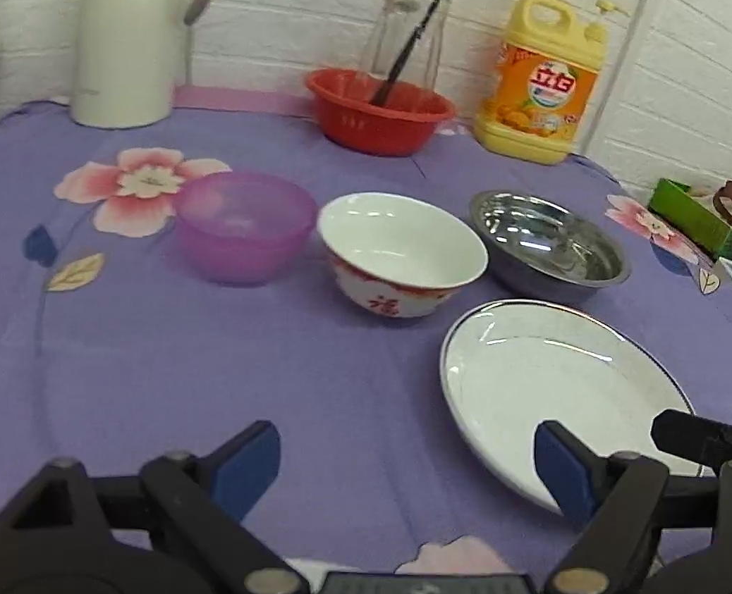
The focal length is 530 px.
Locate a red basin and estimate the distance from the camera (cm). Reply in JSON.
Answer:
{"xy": [376, 115], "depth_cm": 54.0}

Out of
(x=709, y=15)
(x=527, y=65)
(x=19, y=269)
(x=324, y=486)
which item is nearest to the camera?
(x=324, y=486)

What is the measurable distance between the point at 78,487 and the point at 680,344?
46.0 cm

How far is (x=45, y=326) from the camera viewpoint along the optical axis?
27.4 cm

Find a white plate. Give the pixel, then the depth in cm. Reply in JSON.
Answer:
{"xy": [555, 377], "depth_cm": 32.6}

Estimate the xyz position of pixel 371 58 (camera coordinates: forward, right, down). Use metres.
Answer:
(0.547, 0.001, -0.266)

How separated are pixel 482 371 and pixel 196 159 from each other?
0.346 metres

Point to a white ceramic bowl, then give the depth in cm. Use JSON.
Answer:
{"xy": [403, 250], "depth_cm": 38.6}

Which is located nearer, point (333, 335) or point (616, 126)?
point (333, 335)

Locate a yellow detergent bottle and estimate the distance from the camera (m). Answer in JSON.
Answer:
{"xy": [544, 81], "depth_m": 0.633}

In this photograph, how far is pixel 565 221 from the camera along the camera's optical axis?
0.457 metres

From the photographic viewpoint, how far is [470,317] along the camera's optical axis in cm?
32.1

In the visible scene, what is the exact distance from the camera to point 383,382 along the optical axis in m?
0.302

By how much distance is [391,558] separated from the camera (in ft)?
0.701

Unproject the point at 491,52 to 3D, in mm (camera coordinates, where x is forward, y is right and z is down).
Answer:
(709, 179, -367)

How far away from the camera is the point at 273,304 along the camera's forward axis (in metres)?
0.337

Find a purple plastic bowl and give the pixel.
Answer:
[245,225]

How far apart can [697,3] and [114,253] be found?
0.969 m

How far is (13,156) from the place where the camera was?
1.398ft

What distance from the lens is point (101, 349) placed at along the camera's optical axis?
0.895 feet

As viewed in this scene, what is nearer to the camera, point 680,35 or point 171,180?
point 171,180

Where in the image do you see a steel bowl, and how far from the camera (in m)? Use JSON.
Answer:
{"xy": [548, 243], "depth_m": 0.448}

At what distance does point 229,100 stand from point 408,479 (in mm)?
553
